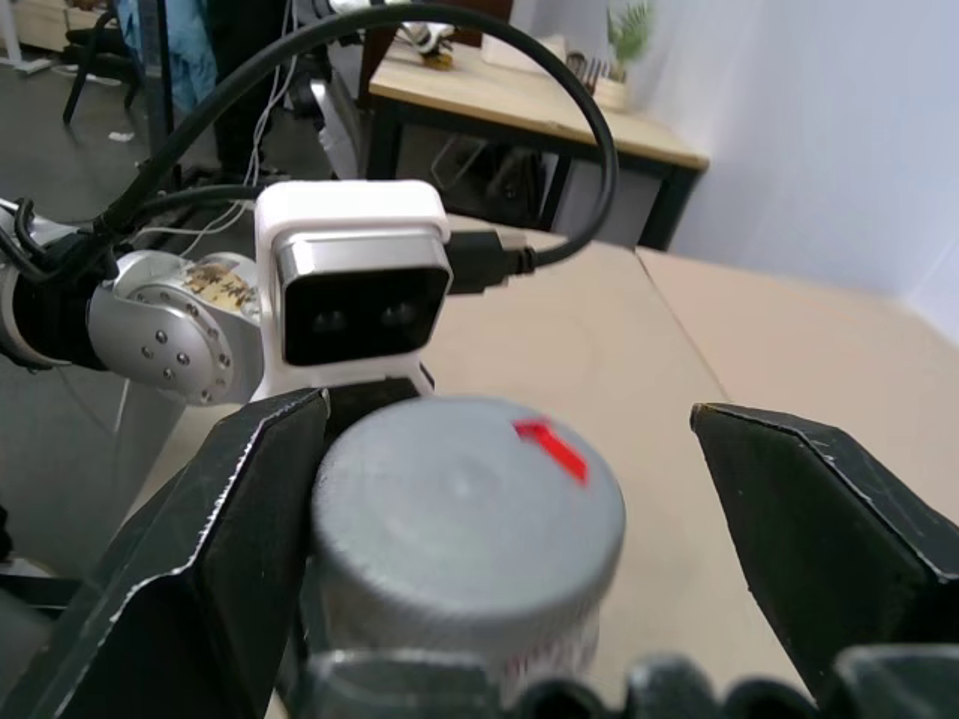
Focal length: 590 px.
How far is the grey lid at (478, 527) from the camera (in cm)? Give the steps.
Actual size ~ 4.6 cm
Endpoints: (315, 527), (624, 527)
Size in pixels = 624 - 315 = 309 px
Depth = focal length * actual size / size in pixels = 590 * 4.6 / 309 = 8.8 cm
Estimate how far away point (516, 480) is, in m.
0.094
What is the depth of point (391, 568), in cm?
7.9
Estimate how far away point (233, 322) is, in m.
0.234
